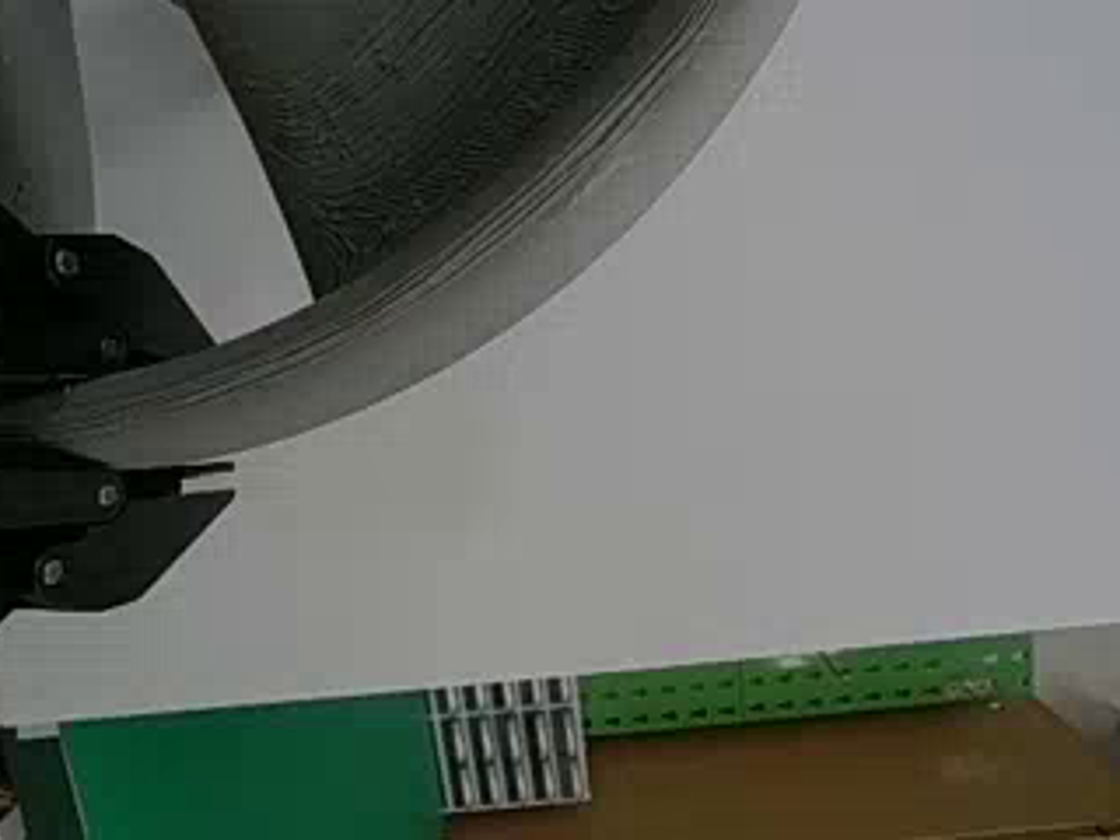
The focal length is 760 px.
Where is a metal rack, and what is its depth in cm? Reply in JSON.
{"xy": [512, 743], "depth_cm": 113.9}
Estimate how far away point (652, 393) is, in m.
0.311
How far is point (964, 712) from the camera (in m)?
1.269
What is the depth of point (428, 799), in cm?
107.7
